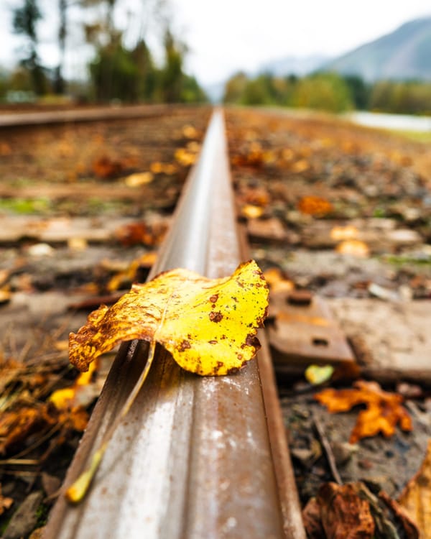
the rusty metal plate at pixel (304, 333) distance to camera (centimeters):
54.6
the twig at pixel (327, 450) distance to camera (centimeters):
42.4
the orange maple leaf at pixel (374, 409) distance to camera (centimeters):
45.8
the surface at (210, 394) distance to camera (centimeters):
29.3
the leaf stem at pixel (97, 457) distance to camera (centimeters):
25.7
